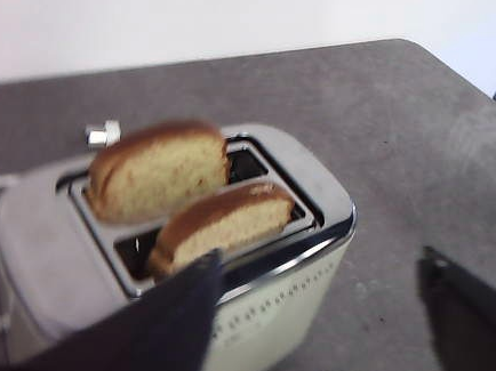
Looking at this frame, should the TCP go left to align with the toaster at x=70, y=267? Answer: Yes.
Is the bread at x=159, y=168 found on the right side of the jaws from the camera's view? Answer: No.
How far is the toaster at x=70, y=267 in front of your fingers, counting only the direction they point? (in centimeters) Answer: 16.2
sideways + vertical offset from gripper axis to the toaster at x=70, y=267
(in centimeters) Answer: 15.4 to the left, 10.2 down
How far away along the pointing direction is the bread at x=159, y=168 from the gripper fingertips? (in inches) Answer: 9.3
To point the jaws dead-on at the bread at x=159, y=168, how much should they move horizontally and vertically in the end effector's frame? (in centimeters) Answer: 11.8 to the left, 6.6 down
